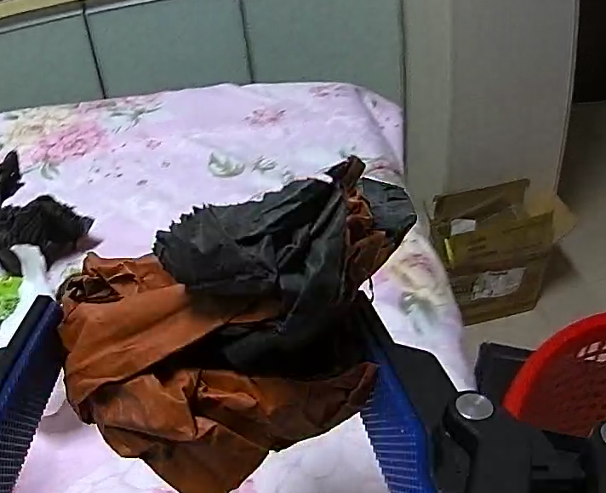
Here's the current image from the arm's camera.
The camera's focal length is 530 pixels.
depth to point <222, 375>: 91 millimeters
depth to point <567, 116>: 1062 millimeters
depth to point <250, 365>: 93 millimeters
